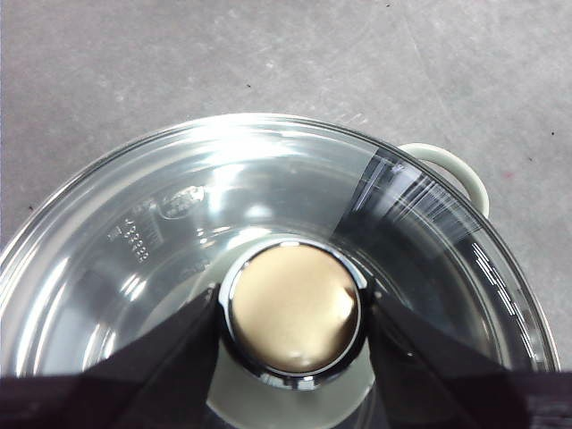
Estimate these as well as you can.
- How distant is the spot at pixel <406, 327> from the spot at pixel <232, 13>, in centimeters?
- Around 46.3 centimeters
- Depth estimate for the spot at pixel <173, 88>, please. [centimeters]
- Around 40.6 centimeters
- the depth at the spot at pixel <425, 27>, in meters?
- Around 0.508 meters
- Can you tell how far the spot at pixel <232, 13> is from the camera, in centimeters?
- Around 46.9 centimeters
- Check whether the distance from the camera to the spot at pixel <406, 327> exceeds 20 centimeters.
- No
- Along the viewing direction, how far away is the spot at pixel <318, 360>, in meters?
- Around 0.104 meters
